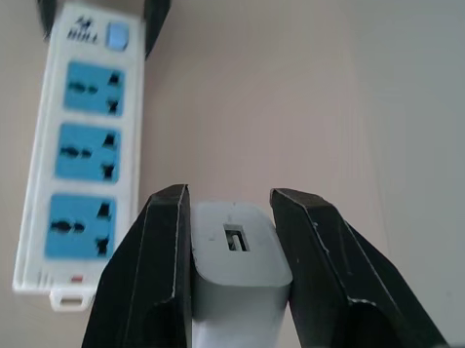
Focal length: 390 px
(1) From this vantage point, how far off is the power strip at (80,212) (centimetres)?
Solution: 20.4 cm
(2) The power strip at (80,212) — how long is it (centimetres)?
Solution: 19.0 cm
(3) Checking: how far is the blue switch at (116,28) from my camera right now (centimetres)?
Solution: 25.4 cm
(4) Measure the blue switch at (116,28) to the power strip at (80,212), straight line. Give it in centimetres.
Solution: 12.5 cm
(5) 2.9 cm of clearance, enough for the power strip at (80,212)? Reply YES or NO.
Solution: NO
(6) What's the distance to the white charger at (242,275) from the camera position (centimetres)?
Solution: 7.8 cm
